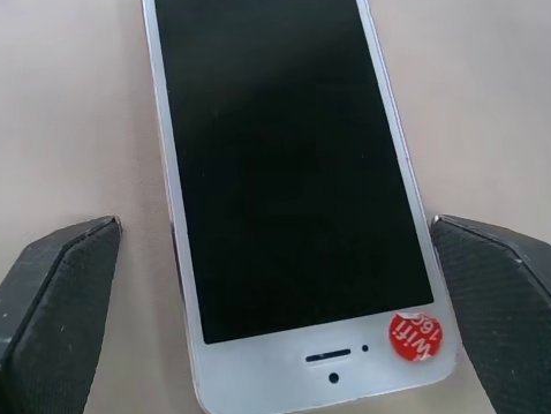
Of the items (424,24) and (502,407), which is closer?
(502,407)

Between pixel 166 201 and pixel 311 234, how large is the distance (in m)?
0.036

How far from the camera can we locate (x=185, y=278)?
97mm

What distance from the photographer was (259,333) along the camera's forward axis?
98mm

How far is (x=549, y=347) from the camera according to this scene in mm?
66

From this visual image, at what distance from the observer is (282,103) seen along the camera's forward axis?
0.362 feet

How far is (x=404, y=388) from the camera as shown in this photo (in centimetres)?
9.8

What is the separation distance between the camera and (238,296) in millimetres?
99

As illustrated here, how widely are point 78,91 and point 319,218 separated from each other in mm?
68

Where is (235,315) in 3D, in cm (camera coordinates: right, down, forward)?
(-0.9, 2.4, 9.8)

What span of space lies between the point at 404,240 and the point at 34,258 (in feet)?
0.256

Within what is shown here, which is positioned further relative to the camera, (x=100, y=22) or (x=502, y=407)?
(x=100, y=22)

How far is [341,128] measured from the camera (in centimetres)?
11.2

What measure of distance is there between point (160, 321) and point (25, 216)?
4.0 centimetres

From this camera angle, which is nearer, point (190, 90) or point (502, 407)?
point (502, 407)

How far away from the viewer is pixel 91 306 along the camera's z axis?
8.0 cm

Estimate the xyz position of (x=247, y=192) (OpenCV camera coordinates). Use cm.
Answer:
(-0.7, -0.3, 10.4)

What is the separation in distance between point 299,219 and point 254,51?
0.141ft

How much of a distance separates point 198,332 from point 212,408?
0.016m

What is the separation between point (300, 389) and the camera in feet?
0.316

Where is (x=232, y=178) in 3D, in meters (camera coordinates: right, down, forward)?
(-0.010, -0.007, 0.104)
